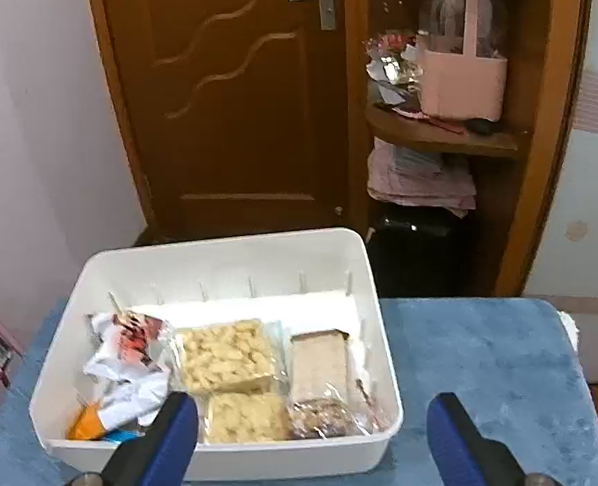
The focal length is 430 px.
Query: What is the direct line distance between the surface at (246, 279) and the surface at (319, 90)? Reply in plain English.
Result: Taking depth into account, the surface at (246, 279) and the surface at (319, 90) are 1.003 m apart.
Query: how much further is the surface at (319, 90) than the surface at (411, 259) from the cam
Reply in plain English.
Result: Taking the surface at (411, 259) as the reference, the surface at (319, 90) is farther away by 0.188 m.
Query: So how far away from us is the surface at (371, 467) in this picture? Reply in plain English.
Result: Looking through the camera, the surface at (371, 467) is about 0.319 m away.
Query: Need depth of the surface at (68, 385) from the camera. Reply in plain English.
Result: The surface at (68, 385) sits 0.364 m from the camera.
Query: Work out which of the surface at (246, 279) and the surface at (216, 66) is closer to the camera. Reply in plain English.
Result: For the surface at (246, 279) versus the surface at (216, 66), closer to the camera is the surface at (246, 279).
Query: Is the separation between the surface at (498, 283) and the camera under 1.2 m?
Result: yes
